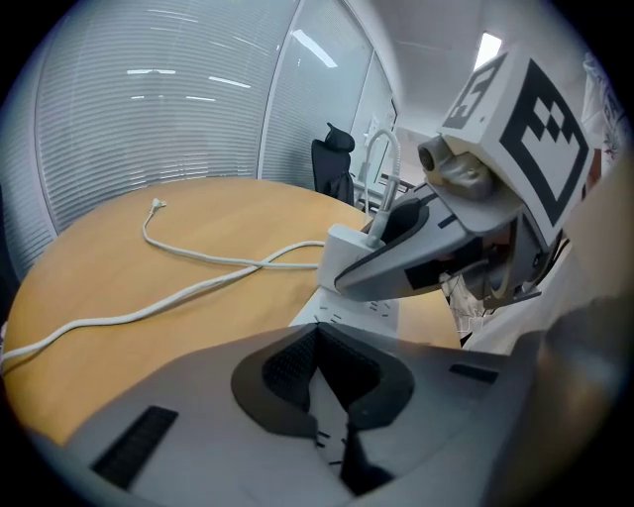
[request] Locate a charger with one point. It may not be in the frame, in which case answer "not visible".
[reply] (347, 244)
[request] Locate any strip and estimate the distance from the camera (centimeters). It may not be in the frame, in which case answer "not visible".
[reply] (362, 309), 14.9 centimeters
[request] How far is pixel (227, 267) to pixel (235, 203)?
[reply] Estimated: 25.6 centimeters.
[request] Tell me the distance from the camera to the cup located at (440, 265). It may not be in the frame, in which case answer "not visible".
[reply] not visible
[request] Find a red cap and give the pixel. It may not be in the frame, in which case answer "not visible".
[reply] not visible
